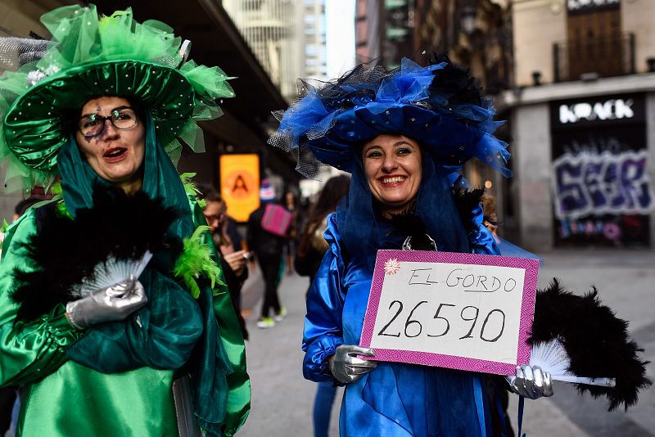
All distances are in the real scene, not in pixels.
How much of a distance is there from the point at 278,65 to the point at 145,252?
2394 inches

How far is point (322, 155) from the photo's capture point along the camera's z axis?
2.51 m

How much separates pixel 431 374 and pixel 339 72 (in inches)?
45.2

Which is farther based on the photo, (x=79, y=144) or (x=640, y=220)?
(x=640, y=220)

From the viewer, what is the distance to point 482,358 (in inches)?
78.7

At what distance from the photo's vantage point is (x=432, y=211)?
2.21m

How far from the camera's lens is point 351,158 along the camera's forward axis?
2.50 meters

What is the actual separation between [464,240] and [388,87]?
0.60 metres

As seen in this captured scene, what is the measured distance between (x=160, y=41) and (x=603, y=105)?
57.6 ft

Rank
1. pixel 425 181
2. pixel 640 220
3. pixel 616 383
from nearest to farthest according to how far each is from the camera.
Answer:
1. pixel 616 383
2. pixel 425 181
3. pixel 640 220

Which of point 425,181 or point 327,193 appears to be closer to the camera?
point 425,181

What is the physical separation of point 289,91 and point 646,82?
39.7m

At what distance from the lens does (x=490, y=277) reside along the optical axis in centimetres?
208

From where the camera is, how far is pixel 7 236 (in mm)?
2057

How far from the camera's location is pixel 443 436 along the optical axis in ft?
6.97

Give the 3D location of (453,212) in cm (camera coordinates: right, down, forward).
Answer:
(45, -2, 224)

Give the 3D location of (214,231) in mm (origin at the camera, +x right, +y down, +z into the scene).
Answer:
(-788, 88, 4387)

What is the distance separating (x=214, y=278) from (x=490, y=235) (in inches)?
40.0

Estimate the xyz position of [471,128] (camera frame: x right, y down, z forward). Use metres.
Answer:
(0.52, -0.32, 2.28)

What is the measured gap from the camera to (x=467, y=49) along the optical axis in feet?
78.9

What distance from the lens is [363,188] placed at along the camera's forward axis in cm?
230

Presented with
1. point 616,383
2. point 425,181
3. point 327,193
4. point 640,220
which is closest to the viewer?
point 616,383

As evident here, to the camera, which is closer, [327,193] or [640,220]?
[327,193]
